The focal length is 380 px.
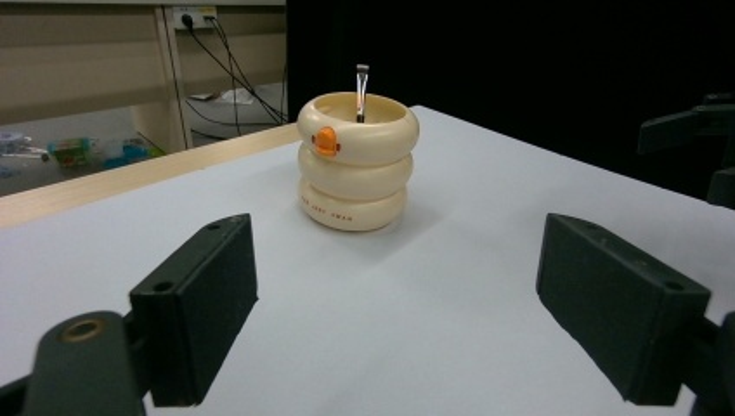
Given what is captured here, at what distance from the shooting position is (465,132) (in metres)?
0.58

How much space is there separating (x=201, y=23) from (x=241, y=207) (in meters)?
1.50

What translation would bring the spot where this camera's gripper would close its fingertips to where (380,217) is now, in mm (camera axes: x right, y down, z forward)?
(2, 1, 215)

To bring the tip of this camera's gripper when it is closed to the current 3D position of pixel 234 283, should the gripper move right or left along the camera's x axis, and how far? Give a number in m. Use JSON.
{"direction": "left", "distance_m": 0.040}

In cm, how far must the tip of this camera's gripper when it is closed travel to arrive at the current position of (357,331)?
15.4

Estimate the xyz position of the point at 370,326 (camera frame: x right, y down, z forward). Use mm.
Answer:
(2, 79, 253)

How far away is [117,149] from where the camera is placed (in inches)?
72.90

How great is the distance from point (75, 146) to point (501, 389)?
2.06m

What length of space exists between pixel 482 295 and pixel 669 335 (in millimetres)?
229

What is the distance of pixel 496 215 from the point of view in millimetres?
386

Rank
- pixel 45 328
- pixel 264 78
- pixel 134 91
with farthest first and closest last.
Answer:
pixel 264 78, pixel 134 91, pixel 45 328

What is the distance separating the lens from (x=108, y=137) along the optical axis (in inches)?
79.16

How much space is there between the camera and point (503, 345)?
250 millimetres

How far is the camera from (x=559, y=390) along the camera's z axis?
22.6 centimetres

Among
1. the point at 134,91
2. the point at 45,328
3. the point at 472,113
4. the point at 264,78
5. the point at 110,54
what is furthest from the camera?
the point at 264,78

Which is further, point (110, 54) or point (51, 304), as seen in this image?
point (110, 54)

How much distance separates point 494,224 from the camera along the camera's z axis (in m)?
0.37

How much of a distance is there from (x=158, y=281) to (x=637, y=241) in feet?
1.41

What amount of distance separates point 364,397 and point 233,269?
15.8 centimetres

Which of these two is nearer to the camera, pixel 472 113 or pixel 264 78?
pixel 472 113

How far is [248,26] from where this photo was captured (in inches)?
65.96

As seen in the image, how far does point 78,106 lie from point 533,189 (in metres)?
1.62

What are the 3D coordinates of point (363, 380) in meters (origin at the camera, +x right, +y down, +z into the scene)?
(-0.003, 0.101, 0.219)

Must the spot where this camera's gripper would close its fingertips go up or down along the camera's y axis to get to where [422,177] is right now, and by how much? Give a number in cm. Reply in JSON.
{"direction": "up", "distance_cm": 4.3}

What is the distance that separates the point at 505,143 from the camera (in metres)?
0.56

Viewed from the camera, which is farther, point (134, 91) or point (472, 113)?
point (134, 91)

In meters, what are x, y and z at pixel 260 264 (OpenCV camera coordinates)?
(-0.083, 0.043, 0.292)
